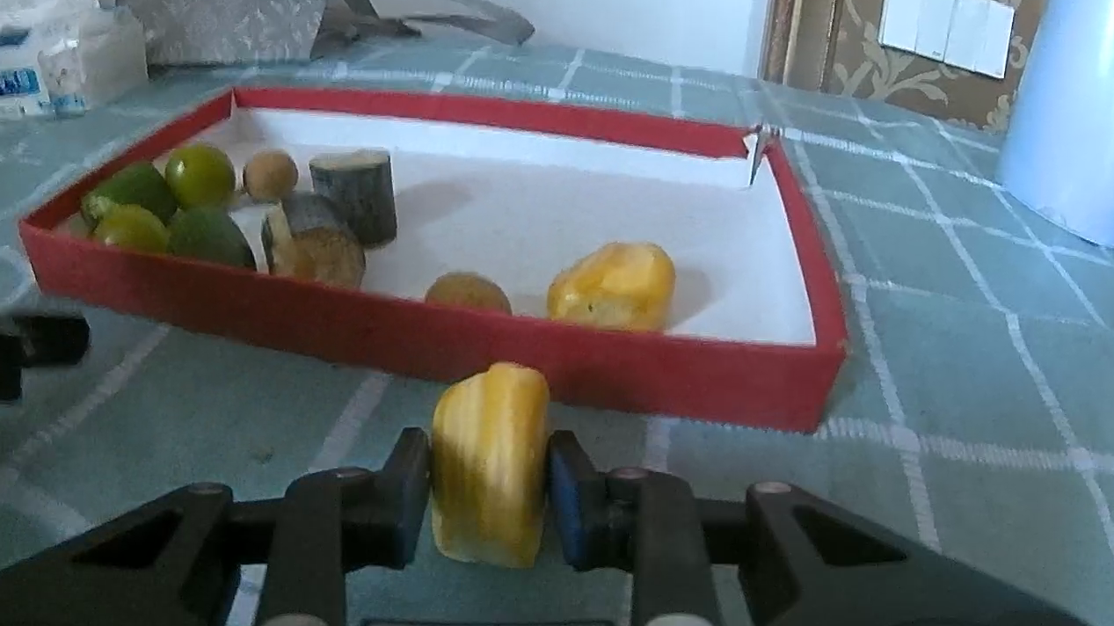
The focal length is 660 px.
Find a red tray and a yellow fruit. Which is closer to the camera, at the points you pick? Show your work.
Red tray: at (694, 371), depth ≈ 18.4 cm
Yellow fruit: at (489, 418), depth ≈ 13.3 cm
Depths: 13.3 < 18.4
Closer to the camera: yellow fruit
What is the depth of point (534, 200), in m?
0.32
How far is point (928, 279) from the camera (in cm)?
28.3
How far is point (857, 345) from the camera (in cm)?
23.5
